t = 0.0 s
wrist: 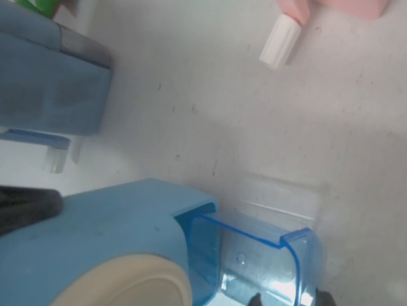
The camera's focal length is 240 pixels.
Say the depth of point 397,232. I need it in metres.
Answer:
0.078 m
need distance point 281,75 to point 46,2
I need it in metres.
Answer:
0.221 m
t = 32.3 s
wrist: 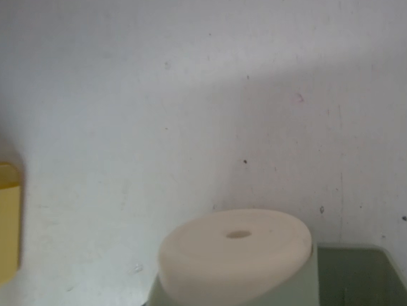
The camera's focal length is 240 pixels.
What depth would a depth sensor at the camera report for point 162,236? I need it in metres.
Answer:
0.126 m
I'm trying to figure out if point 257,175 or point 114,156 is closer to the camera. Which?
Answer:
Point 257,175
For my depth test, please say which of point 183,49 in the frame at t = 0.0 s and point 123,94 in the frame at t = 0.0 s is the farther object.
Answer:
Point 123,94 in the frame at t = 0.0 s
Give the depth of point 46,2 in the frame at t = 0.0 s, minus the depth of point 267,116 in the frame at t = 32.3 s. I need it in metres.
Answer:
0.141 m
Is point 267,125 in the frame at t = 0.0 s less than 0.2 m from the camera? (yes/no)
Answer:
Yes
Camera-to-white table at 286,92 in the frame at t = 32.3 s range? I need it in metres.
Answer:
0.098 m
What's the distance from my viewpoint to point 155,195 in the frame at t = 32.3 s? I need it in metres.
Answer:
0.125 m
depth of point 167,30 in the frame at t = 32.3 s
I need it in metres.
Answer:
0.114 m
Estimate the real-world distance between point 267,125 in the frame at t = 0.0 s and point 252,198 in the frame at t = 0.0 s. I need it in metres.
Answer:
0.036 m
